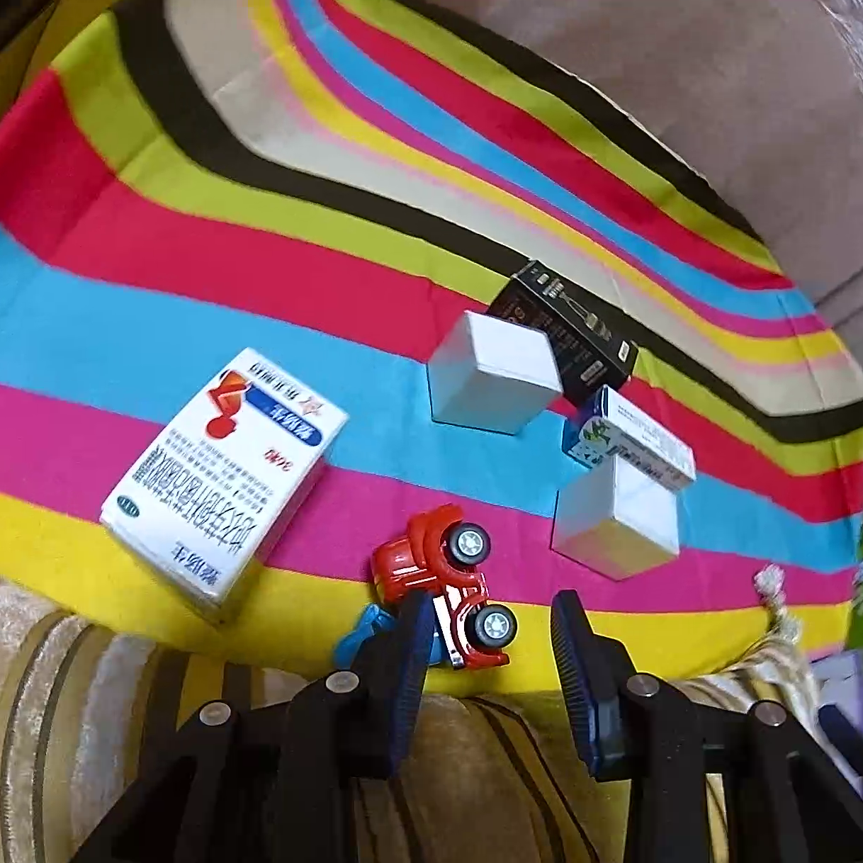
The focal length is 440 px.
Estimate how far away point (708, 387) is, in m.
0.393
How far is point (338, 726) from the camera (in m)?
0.065
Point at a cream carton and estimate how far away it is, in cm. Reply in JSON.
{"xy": [207, 499], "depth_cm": 9.0}
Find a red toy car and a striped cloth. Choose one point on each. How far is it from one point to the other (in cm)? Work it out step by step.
Red toy car: pixel (440, 553), depth ≈ 13.4 cm
Striped cloth: pixel (302, 179), depth ≈ 21.5 cm
Gap in the image plane ≈ 24.6 cm
Depth gap = 21.5 − 13.4 = 8.1 cm
Straight-line distance = √(gap in the image plane² + depth gap²) = √(24.6² + 8.1²) = 25.9 cm
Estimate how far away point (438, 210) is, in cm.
27.7
